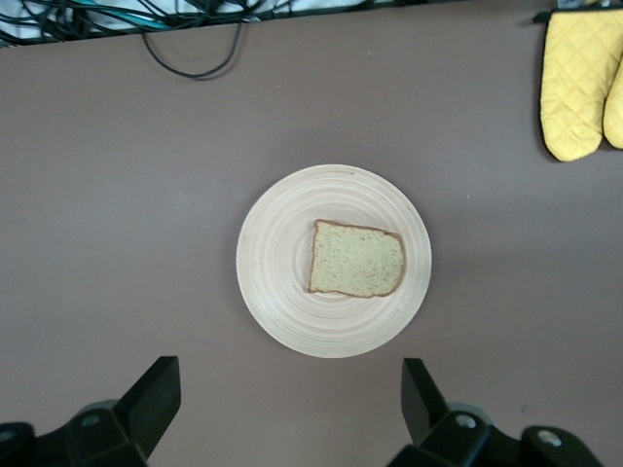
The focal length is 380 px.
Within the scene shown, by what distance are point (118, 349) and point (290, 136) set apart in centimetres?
45.8

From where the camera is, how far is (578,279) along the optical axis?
2.059 feet

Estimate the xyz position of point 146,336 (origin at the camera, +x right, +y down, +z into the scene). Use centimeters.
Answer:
(-28.2, 16.5, 62.9)

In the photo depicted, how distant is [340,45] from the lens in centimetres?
60.0

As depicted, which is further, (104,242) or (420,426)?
(104,242)

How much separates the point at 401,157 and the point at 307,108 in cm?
17.3

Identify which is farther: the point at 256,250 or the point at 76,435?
the point at 256,250

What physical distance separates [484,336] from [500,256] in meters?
0.138

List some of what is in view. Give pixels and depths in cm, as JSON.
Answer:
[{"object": "toast", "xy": [354, 260], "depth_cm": 59.5}, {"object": "plate", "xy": [276, 264], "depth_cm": 61.2}]

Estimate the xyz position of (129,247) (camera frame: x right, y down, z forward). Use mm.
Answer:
(-304, 16, 619)

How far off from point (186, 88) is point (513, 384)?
73.6 cm

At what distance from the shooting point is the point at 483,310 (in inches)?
24.91

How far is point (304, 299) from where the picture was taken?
620mm

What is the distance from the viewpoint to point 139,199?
614 millimetres

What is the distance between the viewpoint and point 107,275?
2.038 ft

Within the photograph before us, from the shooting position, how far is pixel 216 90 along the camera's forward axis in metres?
0.603

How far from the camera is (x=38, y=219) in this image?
614 mm

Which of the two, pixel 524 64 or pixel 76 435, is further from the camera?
pixel 524 64
